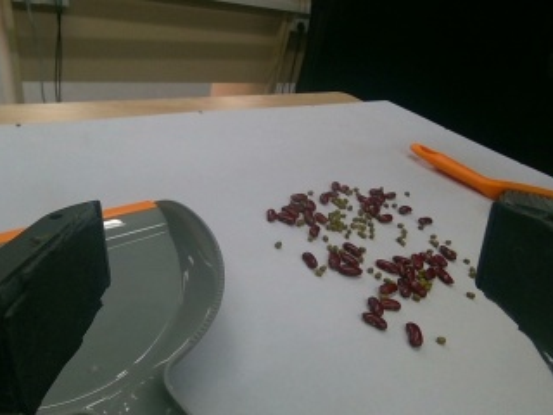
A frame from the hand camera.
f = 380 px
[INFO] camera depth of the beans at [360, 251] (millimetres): 290
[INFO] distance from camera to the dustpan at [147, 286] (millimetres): 213
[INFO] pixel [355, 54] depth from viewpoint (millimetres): 1280
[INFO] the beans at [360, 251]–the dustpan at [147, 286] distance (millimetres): 159
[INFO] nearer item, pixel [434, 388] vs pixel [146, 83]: pixel [434, 388]
